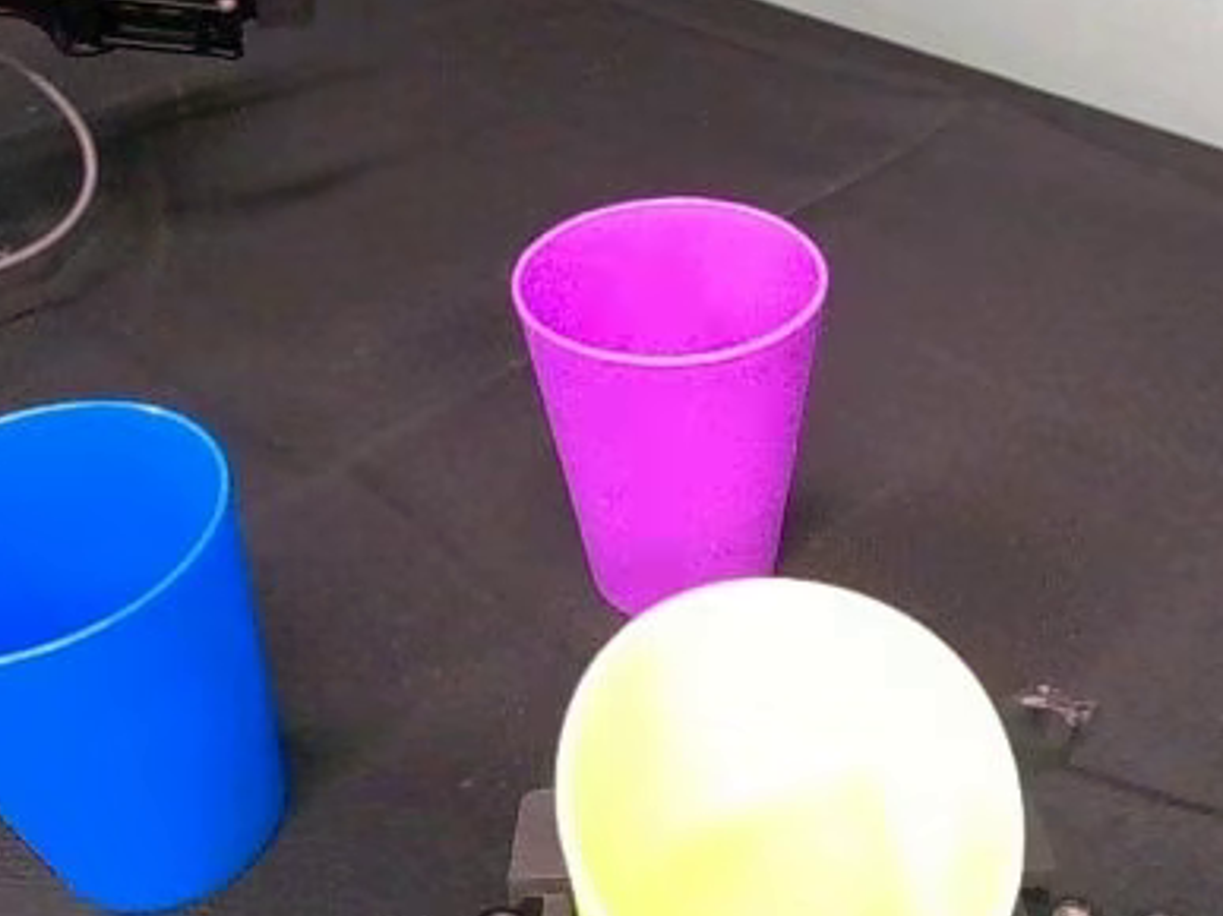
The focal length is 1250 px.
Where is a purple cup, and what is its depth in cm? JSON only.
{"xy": [671, 386], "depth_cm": 23.1}
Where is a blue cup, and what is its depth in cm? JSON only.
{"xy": [71, 639], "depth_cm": 17.5}
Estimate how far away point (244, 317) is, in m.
0.393
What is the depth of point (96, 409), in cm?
22.1
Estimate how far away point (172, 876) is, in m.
0.225
